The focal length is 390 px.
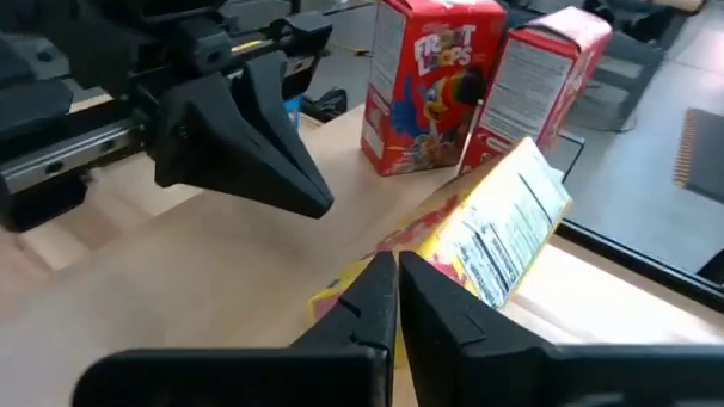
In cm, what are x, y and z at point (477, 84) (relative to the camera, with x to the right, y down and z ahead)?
(8.1, -8.4, 26.9)

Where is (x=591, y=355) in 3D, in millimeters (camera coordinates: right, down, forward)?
(21, 14, 35)

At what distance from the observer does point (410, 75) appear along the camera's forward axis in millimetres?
244

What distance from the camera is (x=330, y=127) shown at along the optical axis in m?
0.345

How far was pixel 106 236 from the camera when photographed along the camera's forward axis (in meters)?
0.409

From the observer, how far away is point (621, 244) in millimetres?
463

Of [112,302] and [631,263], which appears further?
[631,263]

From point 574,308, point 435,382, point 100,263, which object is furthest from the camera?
point 574,308

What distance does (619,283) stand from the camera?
43.5cm

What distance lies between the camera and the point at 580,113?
288.6 cm

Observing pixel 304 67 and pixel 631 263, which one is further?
pixel 631 263

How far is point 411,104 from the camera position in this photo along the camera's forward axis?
26.0 centimetres

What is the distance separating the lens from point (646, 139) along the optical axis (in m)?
2.682

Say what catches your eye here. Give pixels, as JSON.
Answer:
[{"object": "box", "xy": [476, 241]}]

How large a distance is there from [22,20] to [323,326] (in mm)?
213

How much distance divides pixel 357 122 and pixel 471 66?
128 mm

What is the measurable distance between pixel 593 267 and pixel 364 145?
32.7 centimetres

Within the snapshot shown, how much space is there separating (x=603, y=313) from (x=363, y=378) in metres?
0.456
